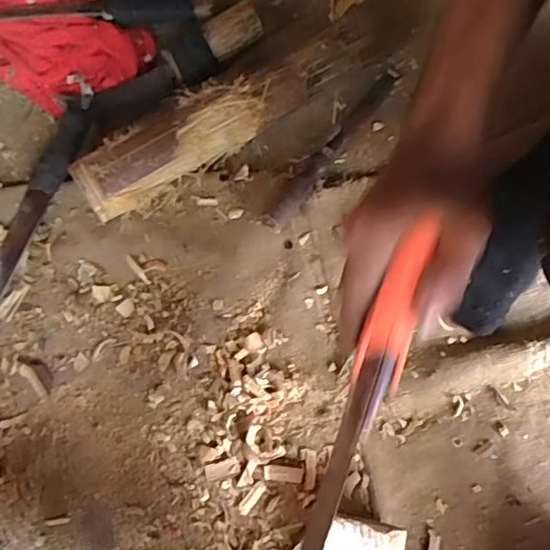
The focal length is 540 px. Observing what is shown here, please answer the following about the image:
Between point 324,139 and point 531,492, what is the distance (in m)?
0.418

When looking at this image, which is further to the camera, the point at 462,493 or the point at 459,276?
the point at 462,493

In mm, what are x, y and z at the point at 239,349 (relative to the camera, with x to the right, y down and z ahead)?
(-37, 77, 536)

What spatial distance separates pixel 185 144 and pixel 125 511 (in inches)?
14.12

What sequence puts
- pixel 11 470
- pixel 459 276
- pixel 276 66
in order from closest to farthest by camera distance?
pixel 459 276
pixel 11 470
pixel 276 66

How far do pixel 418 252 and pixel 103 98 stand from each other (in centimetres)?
41.5

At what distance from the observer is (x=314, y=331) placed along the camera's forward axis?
0.546m

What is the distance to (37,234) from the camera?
54.9 centimetres

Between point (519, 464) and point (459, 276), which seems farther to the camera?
point (519, 464)

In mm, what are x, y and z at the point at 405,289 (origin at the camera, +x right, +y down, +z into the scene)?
(79, 11, 334)

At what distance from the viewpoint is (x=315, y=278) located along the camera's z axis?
562mm

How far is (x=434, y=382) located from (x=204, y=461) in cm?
23.5

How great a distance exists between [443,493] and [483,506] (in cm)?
3.7

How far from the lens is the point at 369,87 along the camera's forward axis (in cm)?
63.5

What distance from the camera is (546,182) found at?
518 mm

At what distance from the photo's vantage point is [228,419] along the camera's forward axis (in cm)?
51.4

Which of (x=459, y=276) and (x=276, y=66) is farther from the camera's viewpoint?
(x=276, y=66)

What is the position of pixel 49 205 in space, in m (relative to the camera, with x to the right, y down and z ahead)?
(-0.239, -0.071, 0.561)

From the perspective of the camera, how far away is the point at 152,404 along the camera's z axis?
20.22 inches

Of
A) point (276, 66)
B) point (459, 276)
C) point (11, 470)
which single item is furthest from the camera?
point (276, 66)

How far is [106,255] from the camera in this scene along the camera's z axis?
554 mm

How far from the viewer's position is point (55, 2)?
605 millimetres

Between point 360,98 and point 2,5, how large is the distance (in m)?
0.416
